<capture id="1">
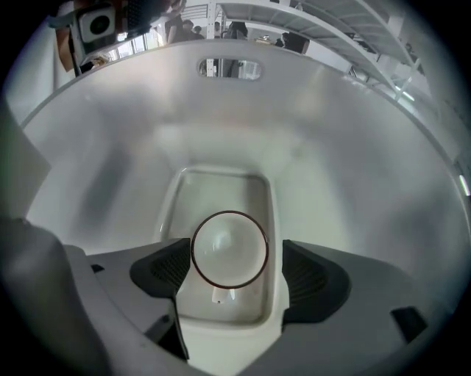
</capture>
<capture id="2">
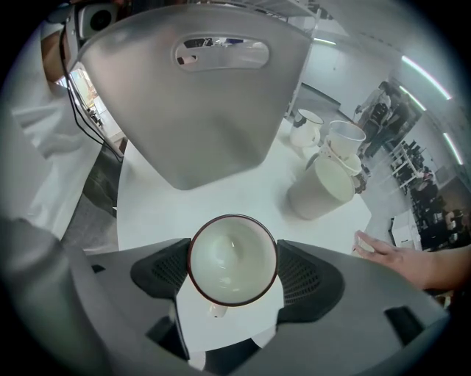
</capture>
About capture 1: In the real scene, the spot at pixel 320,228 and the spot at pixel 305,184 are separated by 121 millimeters, point to point.
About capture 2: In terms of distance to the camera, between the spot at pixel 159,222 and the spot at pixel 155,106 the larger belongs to the spot at pixel 159,222.
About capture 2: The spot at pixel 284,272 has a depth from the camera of 69 millimeters.
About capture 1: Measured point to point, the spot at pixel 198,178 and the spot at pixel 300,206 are 251 millimeters apart.
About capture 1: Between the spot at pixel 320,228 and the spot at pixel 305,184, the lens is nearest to the spot at pixel 320,228.
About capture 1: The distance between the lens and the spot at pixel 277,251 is 183 millimeters.
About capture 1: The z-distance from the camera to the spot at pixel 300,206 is 246 millimeters.
